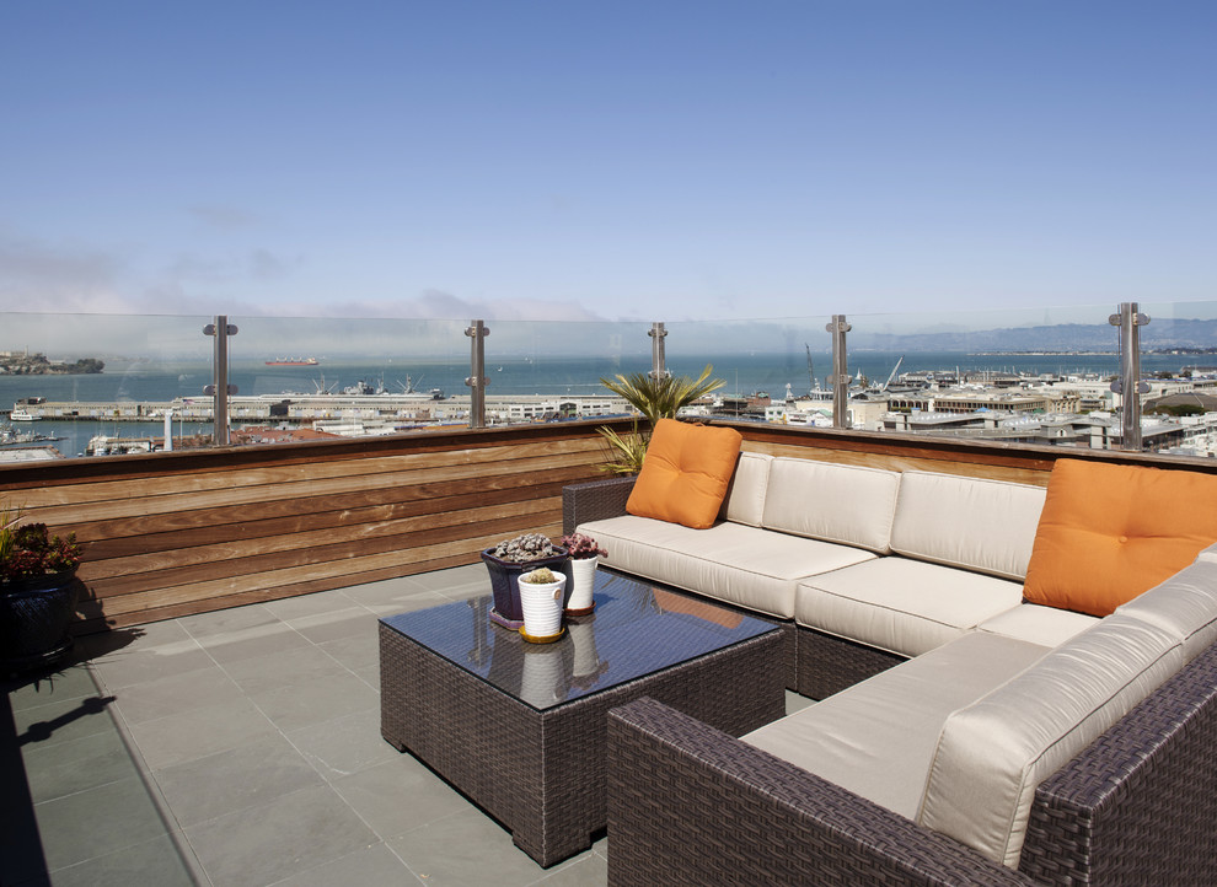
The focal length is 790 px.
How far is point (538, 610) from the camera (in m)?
2.41
